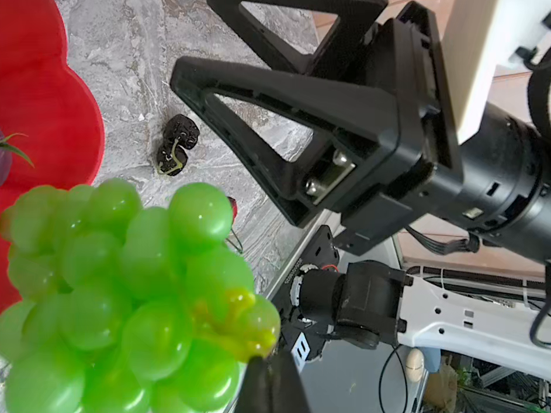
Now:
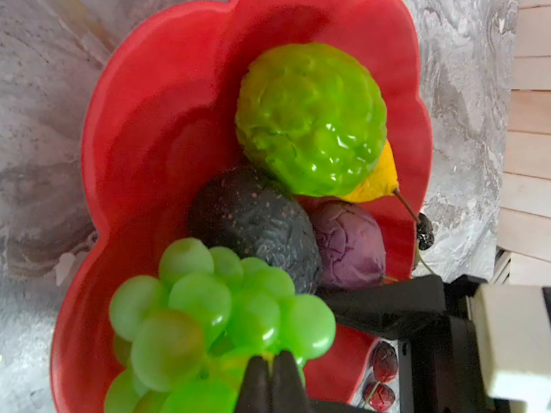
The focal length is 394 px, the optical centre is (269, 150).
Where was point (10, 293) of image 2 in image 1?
out of view
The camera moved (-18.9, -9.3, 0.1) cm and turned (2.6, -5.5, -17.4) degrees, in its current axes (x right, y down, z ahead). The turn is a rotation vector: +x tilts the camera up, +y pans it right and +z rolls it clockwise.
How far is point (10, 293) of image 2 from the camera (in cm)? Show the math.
Same point in image 1: out of view, so can't triangulate
Depth ≈ 15.3 cm
